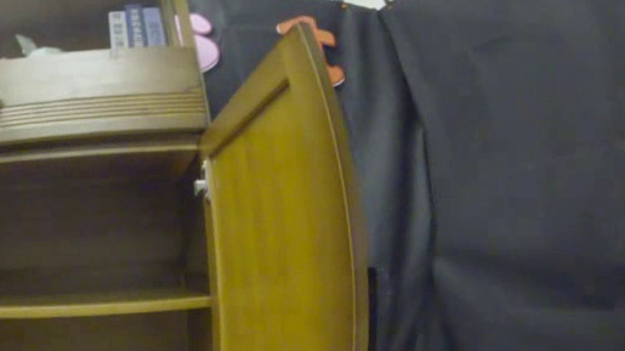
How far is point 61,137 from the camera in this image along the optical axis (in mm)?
416

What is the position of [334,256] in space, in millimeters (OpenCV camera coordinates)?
(15, 56, 242)

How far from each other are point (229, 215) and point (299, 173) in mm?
182

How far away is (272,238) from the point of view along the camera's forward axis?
0.33 metres

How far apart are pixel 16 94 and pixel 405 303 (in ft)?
3.57

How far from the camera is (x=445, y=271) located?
109.8cm

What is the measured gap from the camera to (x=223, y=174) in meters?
0.45

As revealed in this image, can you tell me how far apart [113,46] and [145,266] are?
1.796 feet

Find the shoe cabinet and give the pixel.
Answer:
(32, 191)

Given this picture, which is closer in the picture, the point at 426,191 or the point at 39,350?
the point at 39,350

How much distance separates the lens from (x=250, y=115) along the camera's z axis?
1.187 ft

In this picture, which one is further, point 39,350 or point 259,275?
point 39,350

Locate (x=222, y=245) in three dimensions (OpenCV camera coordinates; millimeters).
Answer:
(-108, 97, 458)

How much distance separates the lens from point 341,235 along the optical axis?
0.771ft

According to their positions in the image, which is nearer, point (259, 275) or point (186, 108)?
point (259, 275)

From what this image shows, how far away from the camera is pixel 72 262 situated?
0.68m

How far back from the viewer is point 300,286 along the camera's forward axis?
0.28 m

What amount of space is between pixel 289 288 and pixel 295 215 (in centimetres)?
6.6
